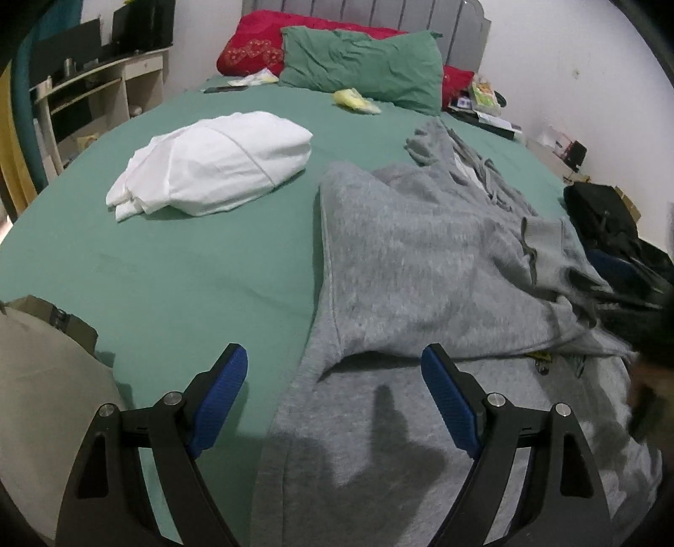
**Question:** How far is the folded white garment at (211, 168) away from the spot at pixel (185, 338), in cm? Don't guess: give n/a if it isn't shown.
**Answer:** 17.1

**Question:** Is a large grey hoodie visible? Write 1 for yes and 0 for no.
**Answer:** 1

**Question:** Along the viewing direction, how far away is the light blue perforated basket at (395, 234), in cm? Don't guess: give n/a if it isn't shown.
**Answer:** n/a

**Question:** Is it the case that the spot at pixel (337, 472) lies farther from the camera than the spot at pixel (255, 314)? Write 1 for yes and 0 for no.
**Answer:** 0

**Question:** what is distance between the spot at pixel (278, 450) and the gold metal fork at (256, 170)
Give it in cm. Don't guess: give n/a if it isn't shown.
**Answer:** n/a

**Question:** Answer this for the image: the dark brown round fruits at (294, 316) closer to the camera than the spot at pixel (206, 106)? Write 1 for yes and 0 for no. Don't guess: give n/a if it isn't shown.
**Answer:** n/a

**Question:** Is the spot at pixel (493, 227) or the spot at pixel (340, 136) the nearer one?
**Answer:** spot at pixel (493, 227)

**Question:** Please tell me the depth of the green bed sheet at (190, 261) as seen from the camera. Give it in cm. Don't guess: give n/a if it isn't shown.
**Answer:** 20.1

